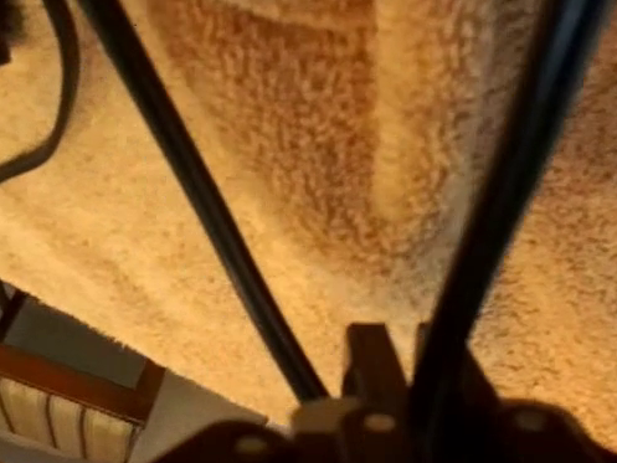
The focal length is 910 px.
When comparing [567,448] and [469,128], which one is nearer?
[567,448]

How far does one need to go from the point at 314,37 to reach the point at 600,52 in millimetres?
61

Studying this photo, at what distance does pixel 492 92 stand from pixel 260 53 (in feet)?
0.137

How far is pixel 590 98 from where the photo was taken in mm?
198

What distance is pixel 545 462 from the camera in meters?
0.119

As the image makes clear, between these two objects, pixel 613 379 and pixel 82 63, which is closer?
pixel 82 63

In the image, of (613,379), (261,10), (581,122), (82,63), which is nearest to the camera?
(261,10)

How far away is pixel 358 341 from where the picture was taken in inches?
6.26

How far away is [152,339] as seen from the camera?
1.268ft

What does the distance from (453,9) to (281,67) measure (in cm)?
3.7

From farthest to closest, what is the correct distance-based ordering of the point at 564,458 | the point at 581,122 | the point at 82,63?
the point at 82,63, the point at 581,122, the point at 564,458

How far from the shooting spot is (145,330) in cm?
38.0

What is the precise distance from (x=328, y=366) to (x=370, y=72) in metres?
0.200

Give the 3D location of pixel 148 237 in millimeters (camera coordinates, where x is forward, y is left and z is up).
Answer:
(309, 55, -2)

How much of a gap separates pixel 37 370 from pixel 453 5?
1736 mm

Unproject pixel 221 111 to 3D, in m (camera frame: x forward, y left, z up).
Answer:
(0.178, 0.017, 0.023)

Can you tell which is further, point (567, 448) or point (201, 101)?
point (201, 101)

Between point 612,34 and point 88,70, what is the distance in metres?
0.128

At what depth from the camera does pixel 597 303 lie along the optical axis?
25.4cm

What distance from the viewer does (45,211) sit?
314 millimetres

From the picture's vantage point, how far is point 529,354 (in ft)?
0.925

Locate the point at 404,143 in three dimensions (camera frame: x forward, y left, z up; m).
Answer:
(0.166, -0.017, 0.016)

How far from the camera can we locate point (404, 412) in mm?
133
